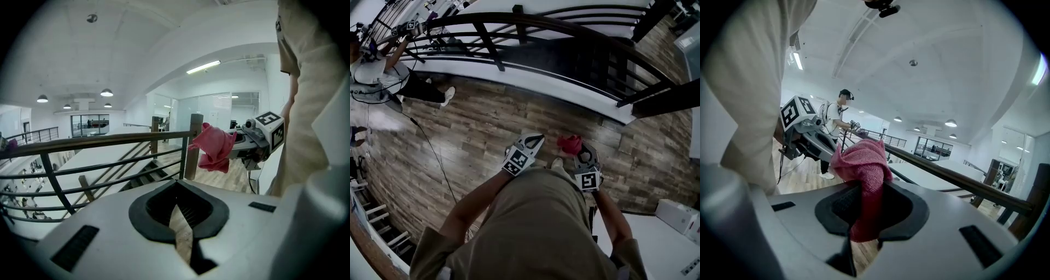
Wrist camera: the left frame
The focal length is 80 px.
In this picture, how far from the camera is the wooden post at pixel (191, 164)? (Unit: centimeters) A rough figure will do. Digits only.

136

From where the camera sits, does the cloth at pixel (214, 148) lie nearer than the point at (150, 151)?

Yes

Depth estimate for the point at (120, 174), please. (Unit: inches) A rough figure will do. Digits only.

75

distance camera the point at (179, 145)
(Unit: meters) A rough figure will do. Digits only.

4.32

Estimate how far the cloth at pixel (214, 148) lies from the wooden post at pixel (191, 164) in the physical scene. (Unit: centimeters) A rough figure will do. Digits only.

130

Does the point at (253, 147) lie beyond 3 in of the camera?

Yes

